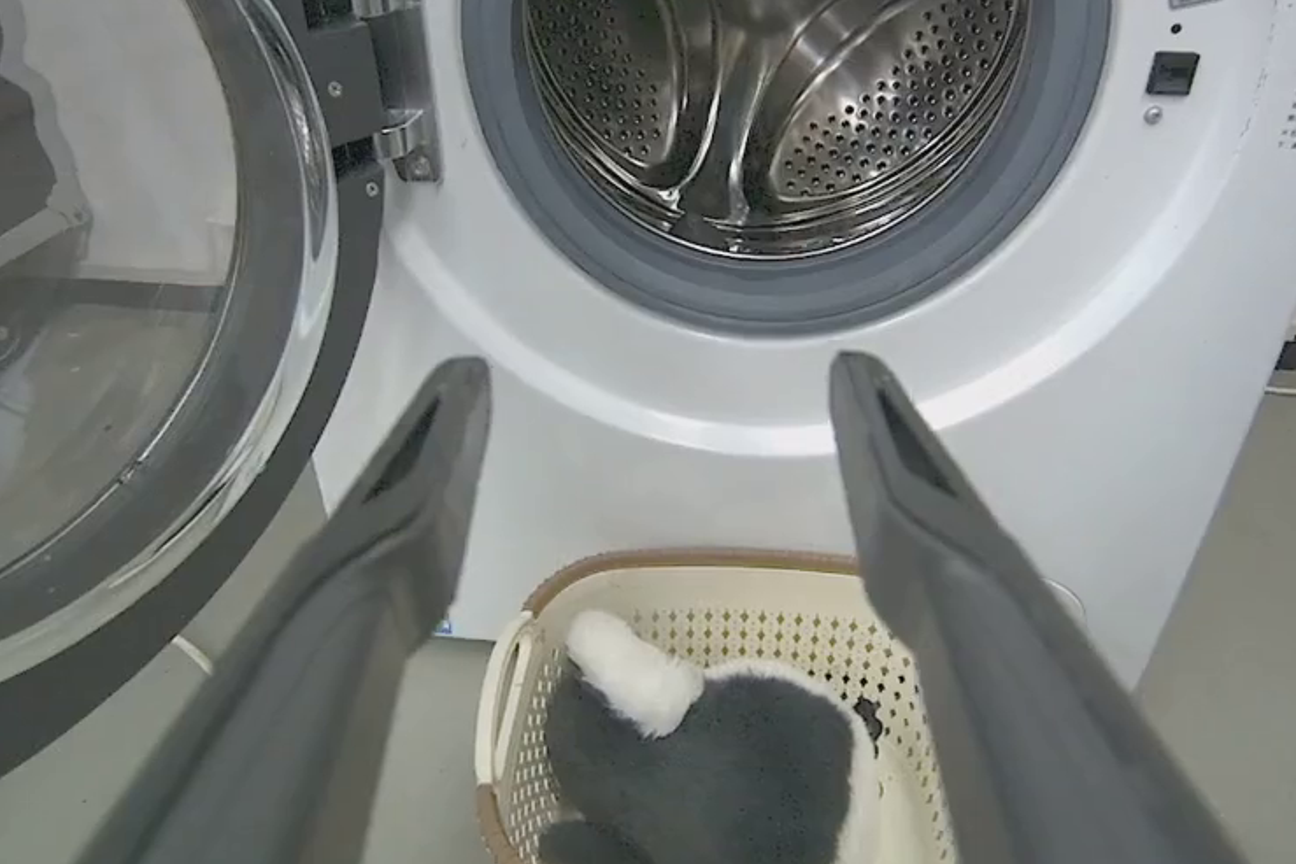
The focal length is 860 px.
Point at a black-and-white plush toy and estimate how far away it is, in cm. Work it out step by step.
Location: (707, 759)
Opposite edges: (546, 741), (877, 796)
Size in the image = sqrt((877 - 546)^2 + (796 - 741)^2) = 336 px
True size ≈ 20.7 cm
Depth = focal length * true size / size in the image = 860 * 20.7 / 336 = 53.0 cm
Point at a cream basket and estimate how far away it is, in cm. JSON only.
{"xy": [723, 605], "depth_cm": 59.6}
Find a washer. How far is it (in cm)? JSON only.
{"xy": [200, 70], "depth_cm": 33.3}
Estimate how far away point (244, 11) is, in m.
0.27
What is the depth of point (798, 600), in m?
0.59
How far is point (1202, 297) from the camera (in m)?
0.47
